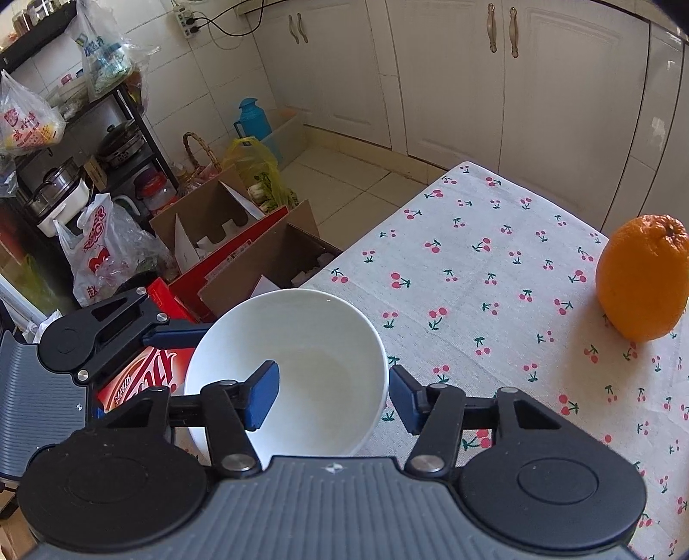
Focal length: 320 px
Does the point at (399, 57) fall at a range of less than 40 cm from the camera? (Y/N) N.
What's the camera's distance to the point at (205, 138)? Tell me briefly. I'd say 137.2 cm.
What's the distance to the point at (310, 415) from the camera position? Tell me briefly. Maybe 15.9 cm.
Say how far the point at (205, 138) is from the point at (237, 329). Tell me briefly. It comes to 155.7 cm.
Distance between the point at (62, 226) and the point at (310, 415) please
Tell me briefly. roughly 116.1 cm
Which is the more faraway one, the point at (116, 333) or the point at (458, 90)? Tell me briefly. It would be the point at (458, 90).
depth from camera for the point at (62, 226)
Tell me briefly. I'd estimate 79.4 cm.
